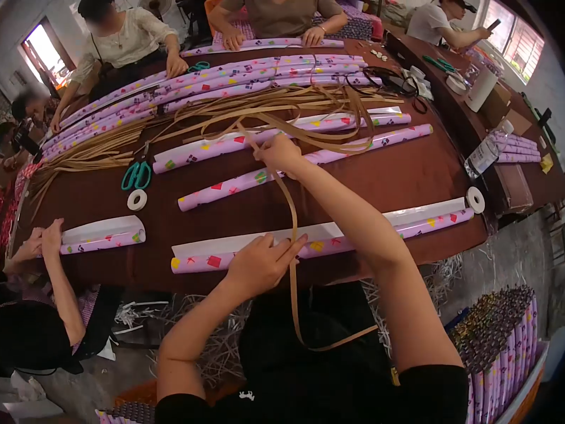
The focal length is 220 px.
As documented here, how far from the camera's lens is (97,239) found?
371 millimetres

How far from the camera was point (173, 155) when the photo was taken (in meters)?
0.446

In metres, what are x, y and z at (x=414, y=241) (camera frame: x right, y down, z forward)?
(0.276, 0.059, 0.386)

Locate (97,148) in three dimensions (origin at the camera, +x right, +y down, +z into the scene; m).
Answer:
(-0.609, -0.217, 0.504)

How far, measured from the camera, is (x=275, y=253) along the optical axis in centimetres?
34.4

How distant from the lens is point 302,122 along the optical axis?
1.582 ft

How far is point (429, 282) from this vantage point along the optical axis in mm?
1041

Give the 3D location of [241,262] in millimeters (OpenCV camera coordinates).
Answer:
(-65, 82, 341)

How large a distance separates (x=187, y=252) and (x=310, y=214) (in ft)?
0.794

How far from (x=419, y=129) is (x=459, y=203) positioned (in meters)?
0.227

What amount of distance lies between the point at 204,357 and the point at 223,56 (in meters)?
1.442

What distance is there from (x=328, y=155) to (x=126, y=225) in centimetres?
46.9

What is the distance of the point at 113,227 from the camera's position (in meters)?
0.386

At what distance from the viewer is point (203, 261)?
0.360 meters

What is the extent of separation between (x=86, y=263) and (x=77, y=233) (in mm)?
127

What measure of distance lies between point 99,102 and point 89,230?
2.165ft

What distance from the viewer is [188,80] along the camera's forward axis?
0.532m

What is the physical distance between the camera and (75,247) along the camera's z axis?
0.364m
